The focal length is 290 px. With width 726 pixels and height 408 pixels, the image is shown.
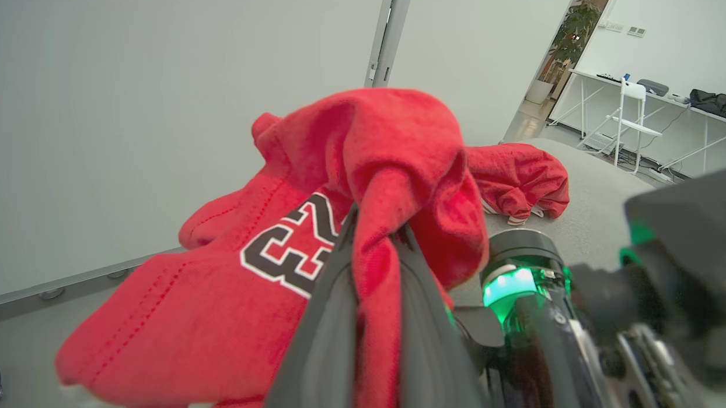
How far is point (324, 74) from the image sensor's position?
0.615 metres

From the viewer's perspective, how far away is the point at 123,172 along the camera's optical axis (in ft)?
1.555

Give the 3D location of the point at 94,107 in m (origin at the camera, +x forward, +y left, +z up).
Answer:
(0.401, 0.392, 0.140)

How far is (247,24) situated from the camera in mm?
466

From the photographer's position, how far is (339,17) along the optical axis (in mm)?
563

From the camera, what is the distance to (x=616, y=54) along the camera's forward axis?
3146 millimetres

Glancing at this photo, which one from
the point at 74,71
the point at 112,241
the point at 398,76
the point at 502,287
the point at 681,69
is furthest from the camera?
the point at 681,69

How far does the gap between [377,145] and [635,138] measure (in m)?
4.341

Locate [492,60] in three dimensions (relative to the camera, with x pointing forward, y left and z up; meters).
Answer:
(0.986, -0.467, 0.518)

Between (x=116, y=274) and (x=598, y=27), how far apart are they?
4.919 m

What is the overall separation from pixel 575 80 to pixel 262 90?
4.547 m

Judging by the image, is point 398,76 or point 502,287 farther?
point 398,76

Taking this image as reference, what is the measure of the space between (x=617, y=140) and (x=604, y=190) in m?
3.254

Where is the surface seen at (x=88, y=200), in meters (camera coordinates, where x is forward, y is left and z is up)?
(0.463, 0.454, 0.006)

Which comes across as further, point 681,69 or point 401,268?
point 681,69

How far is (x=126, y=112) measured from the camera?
43.1 centimetres

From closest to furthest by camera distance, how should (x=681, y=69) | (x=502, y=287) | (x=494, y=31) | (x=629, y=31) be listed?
1. (x=502, y=287)
2. (x=494, y=31)
3. (x=681, y=69)
4. (x=629, y=31)

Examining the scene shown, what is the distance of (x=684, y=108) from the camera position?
2683mm

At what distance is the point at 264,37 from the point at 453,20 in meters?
0.548

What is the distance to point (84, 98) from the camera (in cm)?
38.8

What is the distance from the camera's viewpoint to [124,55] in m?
0.389

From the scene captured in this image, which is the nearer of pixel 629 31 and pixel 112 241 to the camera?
pixel 112 241

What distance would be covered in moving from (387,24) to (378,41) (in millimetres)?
46
